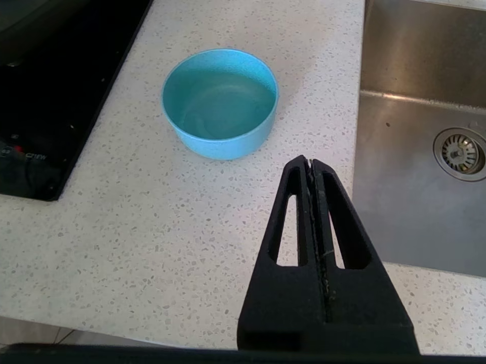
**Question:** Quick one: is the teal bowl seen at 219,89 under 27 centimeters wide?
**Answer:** yes

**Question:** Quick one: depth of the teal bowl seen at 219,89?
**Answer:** around 385 millimeters

